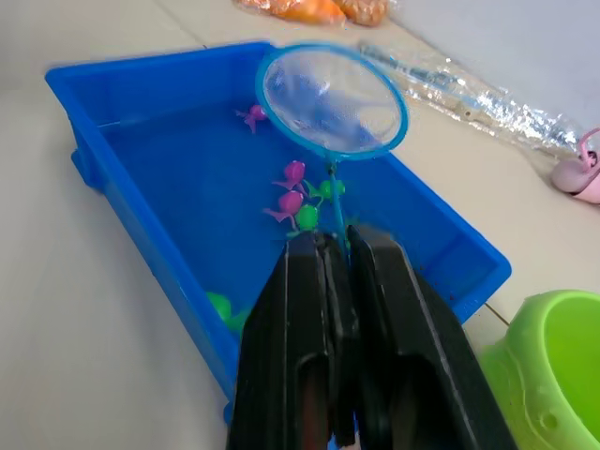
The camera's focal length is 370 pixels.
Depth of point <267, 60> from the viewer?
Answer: Roughly 17.3 centimetres.
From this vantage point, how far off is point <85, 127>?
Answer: 24.1 centimetres or so.
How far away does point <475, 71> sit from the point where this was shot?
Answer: I'd estimate 65.0 centimetres.
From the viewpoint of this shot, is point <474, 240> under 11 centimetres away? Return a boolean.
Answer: False
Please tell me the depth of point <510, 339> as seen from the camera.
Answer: Estimated at 21.0 centimetres.
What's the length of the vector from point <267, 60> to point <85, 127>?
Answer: That's roughly 14.4 centimetres.
